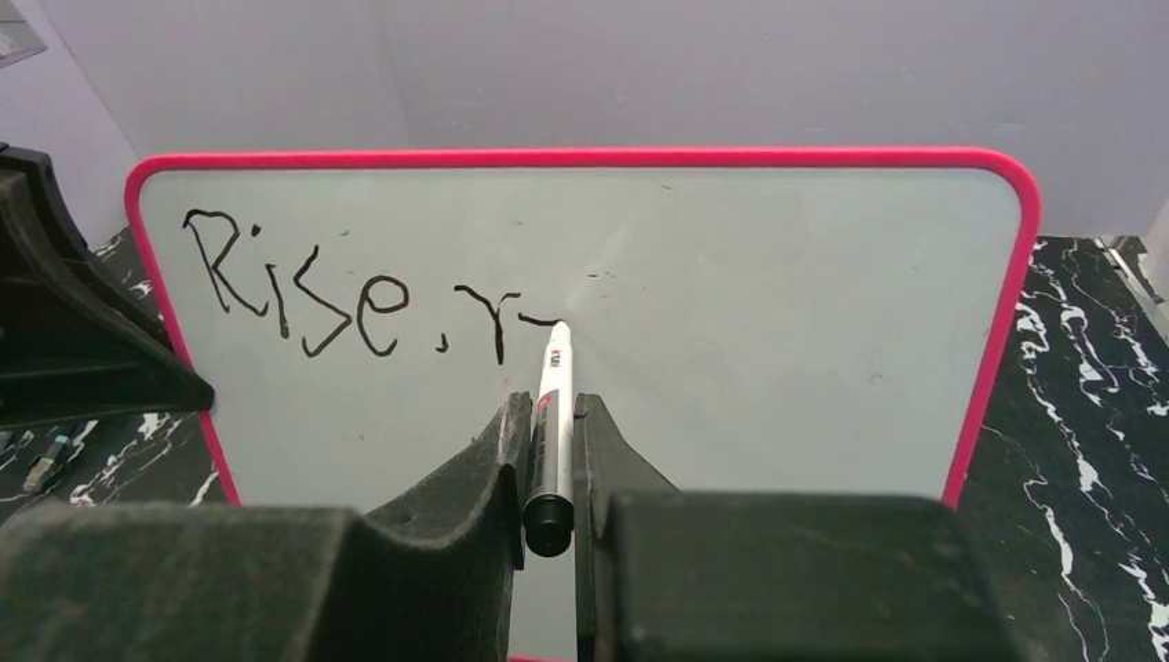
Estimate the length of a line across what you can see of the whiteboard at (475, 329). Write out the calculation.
True size ≈ 34.5 cm
Opposite edges: (171, 333), (1008, 323)
Size in the image = sqrt((1008 - 171)^2 + (333 - 323)^2) = 837 px
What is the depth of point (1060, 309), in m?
0.53
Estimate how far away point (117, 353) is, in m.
0.25
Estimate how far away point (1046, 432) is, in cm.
44.0
